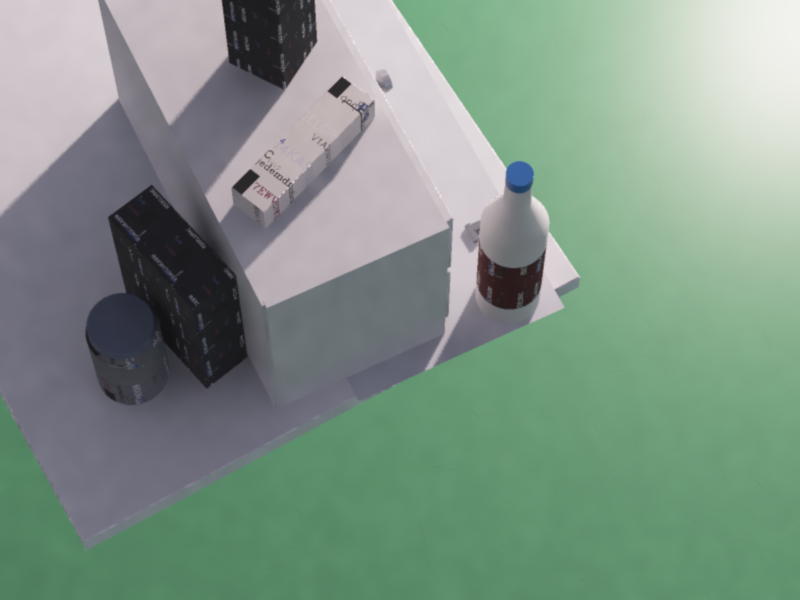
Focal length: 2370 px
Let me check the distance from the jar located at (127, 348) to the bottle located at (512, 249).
In the real scene, the jar located at (127, 348) and the bottle located at (512, 249) are separated by 0.44 m, point to point.

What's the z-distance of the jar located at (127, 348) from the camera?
Along the camera's viewing axis, the jar located at (127, 348) is 2.59 m out.

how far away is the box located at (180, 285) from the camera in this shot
From the lens, the box located at (180, 285) is about 2.54 m away.

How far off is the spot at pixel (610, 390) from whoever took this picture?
In this image, the depth of the spot at pixel (610, 390) is roughly 3.43 m.

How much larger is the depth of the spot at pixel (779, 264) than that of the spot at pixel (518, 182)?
From the viewpoint, the spot at pixel (779, 264) is farther than the spot at pixel (518, 182) by approximately 1.02 m.

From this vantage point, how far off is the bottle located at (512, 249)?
The camera sees the bottle located at (512, 249) at a depth of 2.59 m.

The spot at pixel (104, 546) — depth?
From where the picture was taken, the spot at pixel (104, 546) is about 3.33 m away.

